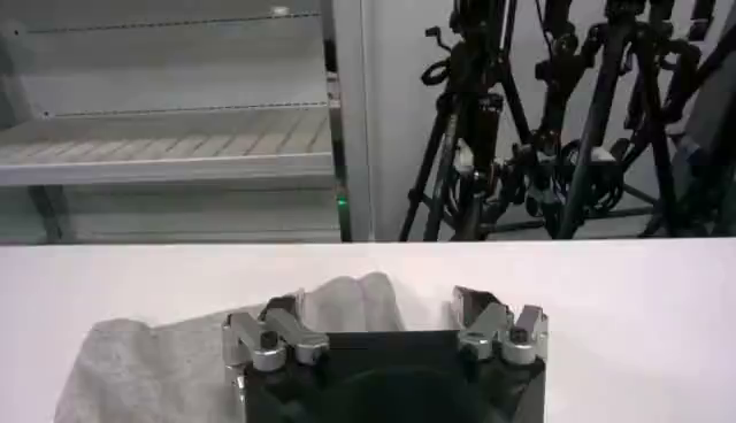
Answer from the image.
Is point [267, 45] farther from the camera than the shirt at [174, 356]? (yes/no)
Yes.

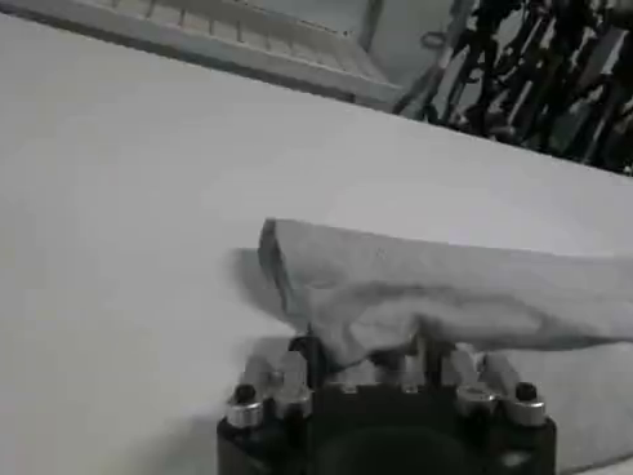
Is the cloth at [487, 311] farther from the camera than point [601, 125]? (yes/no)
No.

